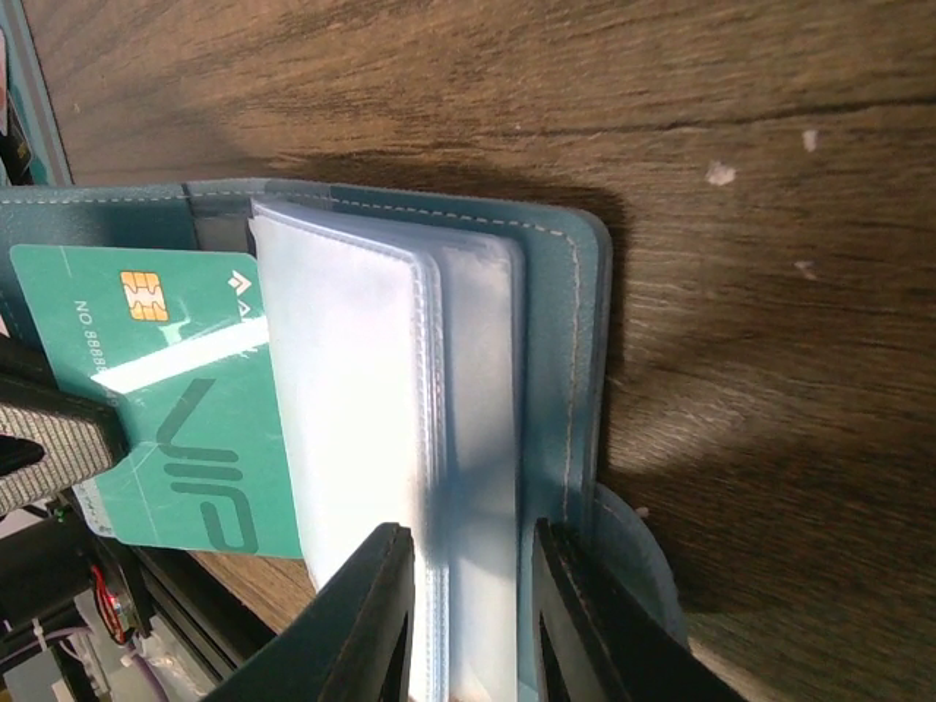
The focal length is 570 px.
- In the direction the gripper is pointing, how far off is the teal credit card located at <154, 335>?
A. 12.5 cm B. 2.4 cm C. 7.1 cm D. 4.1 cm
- D
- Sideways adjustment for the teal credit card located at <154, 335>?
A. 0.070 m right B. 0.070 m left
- B
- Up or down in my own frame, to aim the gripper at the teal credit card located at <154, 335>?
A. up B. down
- A
